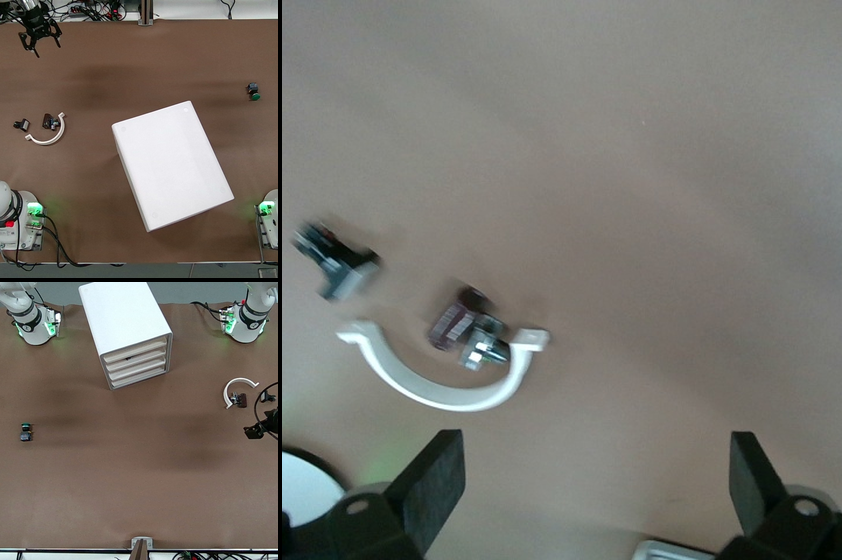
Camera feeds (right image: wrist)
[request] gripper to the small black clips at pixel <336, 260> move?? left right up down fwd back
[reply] 24.2 cm to the left; 6.3 cm up; 23.3 cm forward
